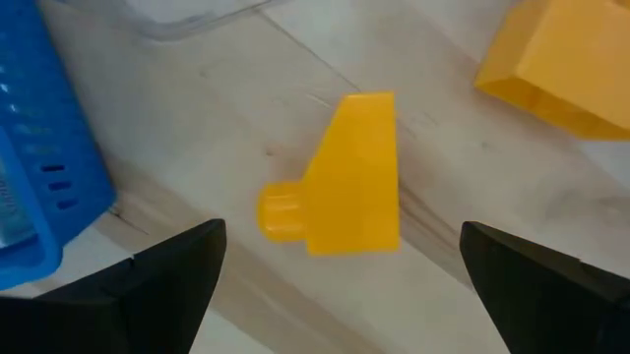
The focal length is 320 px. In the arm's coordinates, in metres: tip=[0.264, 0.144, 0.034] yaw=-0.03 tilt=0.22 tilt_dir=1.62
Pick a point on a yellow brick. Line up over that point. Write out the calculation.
Yellow brick: pixel (350, 177)
Going straight down, the gripper lands at: (343, 222)
Error right in the picture: about 0.002 m
Error up in the picture: about 0.018 m
Picture right, in the arm's axes = (cos(yaw), sin(yaw)) = (cos(-0.03), sin(-0.03)) = (1.000, -0.030)
Picture up, in the arm's axes = (-sin(yaw), cos(yaw)) = (0.030, 1.000)
Move = error right * picture right + error up * picture up = 0.002 * (1.000, -0.030) + 0.018 * (0.030, 1.000) = (0.003, 0.018) m
Target = tip + move = (0.264, 0.144) + (0.003, 0.018) = (0.267, 0.162) m
Distance to move = sqrt(0.003^2 + 0.018^2) = 0.018 m
Lined up to begin with (within 0.02 m)? 0.018 < 0.02, so yes
